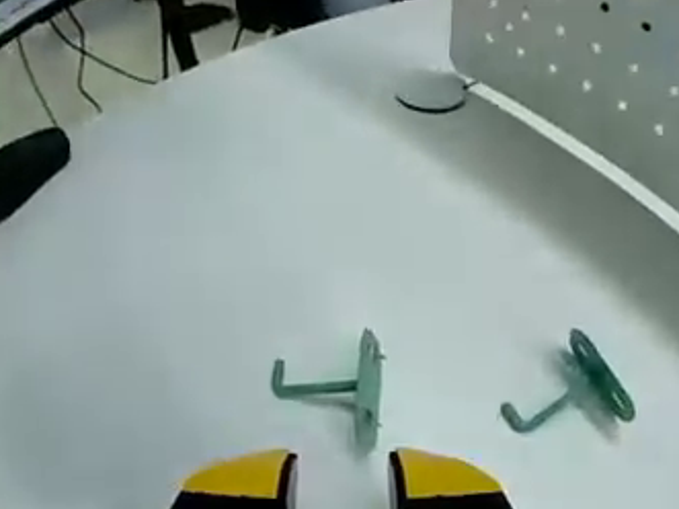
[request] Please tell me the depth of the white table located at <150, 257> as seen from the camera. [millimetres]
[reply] roughly 215 mm
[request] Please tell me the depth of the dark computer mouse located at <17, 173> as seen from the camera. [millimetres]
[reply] roughly 255 mm
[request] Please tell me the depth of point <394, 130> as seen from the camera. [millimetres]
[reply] roughly 271 mm
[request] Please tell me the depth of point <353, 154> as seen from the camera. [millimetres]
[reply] roughly 256 mm
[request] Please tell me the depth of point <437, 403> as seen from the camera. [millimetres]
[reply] roughly 156 mm
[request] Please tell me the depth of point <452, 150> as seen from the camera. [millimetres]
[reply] roughly 254 mm
